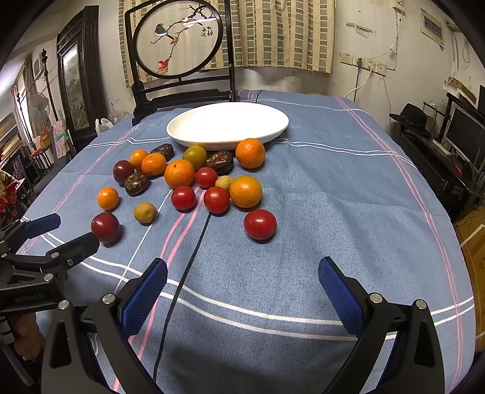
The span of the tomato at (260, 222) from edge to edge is 32 mm.
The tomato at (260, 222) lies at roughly 176 mm from the camera.
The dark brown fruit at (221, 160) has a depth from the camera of 261 mm.
